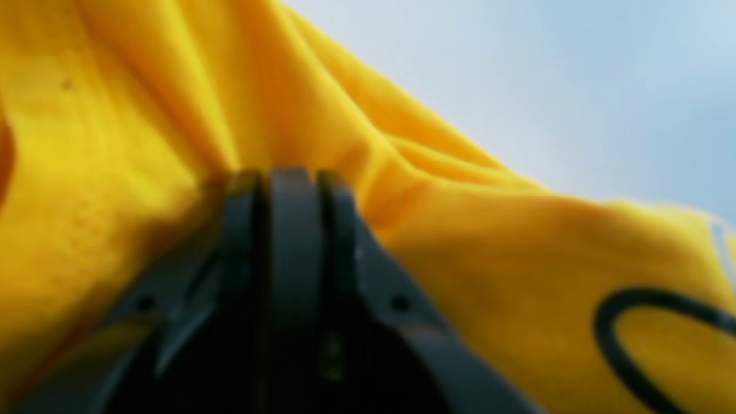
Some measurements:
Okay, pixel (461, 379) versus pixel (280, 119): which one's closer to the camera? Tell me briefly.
Between pixel (461, 379) and pixel (280, 119), the lens is nearest to pixel (461, 379).

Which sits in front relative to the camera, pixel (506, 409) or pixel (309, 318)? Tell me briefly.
For pixel (506, 409) versus pixel (309, 318), closer to the camera is pixel (506, 409).

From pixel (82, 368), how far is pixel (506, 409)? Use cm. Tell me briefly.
Pixel (82, 368) and pixel (506, 409) sit about 4.9 cm from each other.

